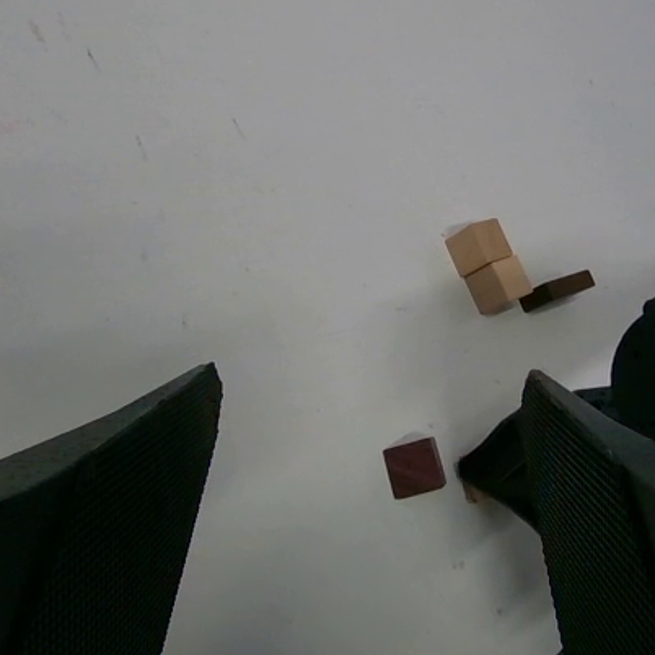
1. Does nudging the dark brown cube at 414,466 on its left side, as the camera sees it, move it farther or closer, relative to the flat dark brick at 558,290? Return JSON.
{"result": "closer"}
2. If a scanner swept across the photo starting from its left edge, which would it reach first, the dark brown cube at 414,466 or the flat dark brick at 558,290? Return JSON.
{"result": "the dark brown cube"}
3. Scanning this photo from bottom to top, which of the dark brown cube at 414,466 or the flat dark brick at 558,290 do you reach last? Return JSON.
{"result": "the flat dark brick"}
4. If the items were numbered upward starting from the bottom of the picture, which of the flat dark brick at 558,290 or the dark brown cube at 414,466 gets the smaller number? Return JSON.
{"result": "the dark brown cube"}
